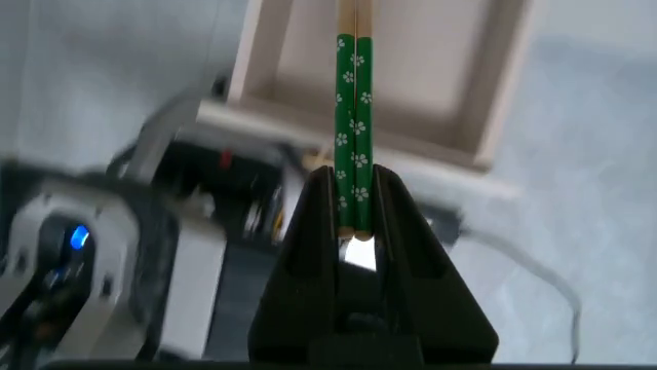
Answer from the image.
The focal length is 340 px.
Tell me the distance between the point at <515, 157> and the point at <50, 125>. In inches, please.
Straight line: 56 inches.

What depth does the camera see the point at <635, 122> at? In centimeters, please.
The depth is 88 centimeters.

